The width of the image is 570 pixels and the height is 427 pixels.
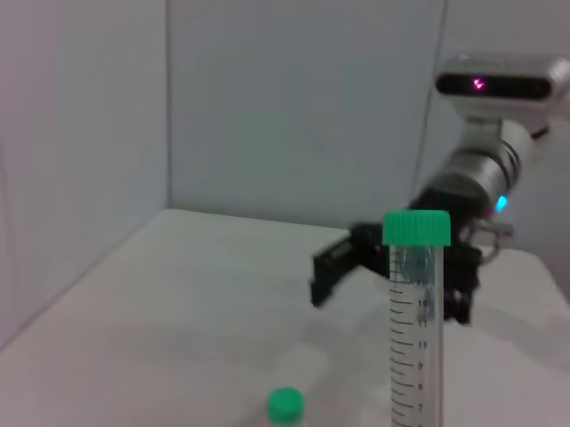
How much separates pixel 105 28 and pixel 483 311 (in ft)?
1.779

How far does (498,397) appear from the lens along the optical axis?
50.7cm

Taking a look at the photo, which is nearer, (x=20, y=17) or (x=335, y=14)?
(x=20, y=17)

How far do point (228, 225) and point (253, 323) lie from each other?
0.268 metres

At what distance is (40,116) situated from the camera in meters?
0.512

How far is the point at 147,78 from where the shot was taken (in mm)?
728

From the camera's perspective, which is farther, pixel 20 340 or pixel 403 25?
pixel 403 25

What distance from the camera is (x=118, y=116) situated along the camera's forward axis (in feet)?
2.181

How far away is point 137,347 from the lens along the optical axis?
21.01 inches

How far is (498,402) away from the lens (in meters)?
0.500

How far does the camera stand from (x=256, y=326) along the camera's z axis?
58.4cm

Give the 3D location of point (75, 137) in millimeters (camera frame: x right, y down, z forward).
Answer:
(-215, -83, 578)

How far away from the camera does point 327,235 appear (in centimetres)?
82.2

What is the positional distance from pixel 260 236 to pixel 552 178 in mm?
429

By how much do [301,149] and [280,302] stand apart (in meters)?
0.275

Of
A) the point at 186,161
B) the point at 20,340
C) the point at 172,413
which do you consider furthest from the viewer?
the point at 186,161

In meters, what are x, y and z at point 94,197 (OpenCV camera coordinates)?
(-0.215, -0.021, 0.639)

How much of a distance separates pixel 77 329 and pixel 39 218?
0.388 feet

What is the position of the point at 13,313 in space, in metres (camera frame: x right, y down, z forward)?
(-0.252, 0.094, 0.522)

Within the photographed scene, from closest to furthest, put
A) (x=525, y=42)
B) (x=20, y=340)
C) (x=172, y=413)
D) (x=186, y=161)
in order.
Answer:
(x=172, y=413)
(x=20, y=340)
(x=525, y=42)
(x=186, y=161)

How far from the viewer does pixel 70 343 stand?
0.532 metres

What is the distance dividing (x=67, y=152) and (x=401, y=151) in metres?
0.462
